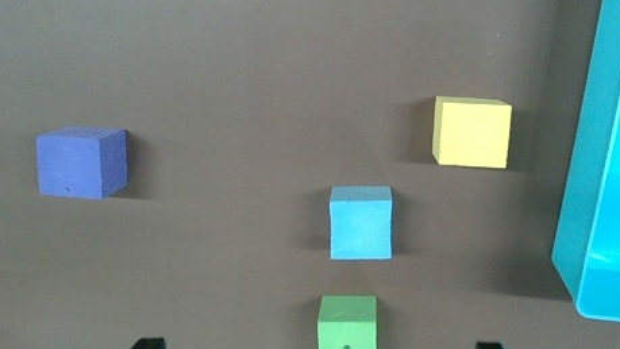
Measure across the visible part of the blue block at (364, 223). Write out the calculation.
True size ≈ 5.7 cm
Edges: (331, 223), (391, 223)
Apparent size = 391 − 331 = 60 px
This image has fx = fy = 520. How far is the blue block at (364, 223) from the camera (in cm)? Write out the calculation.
Distance = focal length × true size ÷ apparent size = 520 × 5.7 ÷ 60 = 49.4 cm
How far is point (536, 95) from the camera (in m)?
0.536
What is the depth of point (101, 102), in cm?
55.0
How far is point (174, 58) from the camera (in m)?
0.538
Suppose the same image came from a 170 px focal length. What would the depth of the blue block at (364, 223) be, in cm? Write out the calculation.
Distance = focal length × true size ÷ apparent size = 170 × 5.7 ÷ 60 = 16.1 cm
